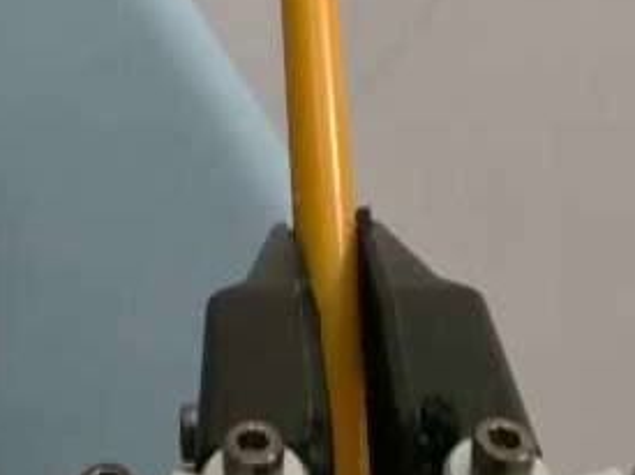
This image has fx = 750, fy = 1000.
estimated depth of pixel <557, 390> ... 0.719 m
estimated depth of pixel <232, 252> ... 0.683 m
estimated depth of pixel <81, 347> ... 0.692 m
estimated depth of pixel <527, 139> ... 0.745 m
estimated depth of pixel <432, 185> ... 0.750 m
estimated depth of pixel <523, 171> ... 0.742 m
